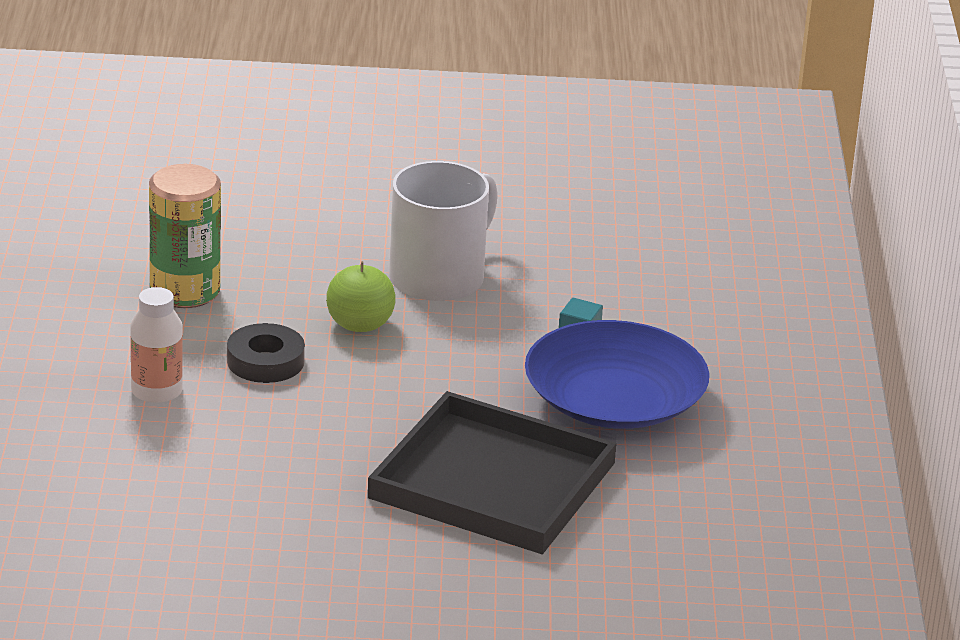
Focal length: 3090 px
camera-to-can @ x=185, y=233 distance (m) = 2.84
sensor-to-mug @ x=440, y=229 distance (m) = 2.88
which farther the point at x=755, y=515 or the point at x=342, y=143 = point at x=342, y=143
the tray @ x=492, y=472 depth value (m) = 2.68
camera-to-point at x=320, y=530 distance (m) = 2.60
